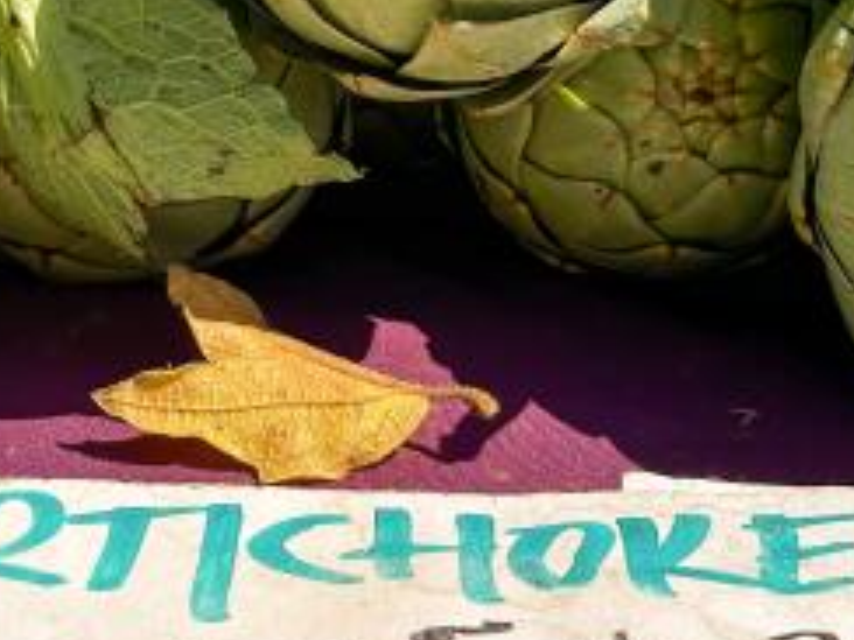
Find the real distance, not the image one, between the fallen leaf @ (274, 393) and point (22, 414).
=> 0.053 meters
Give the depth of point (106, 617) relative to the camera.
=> 0.529 meters
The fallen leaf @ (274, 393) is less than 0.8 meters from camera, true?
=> yes
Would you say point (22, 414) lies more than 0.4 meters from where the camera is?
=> yes
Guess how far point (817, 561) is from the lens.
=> 0.550 meters
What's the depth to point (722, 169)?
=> 0.639 meters
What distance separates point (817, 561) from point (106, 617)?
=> 0.133 meters
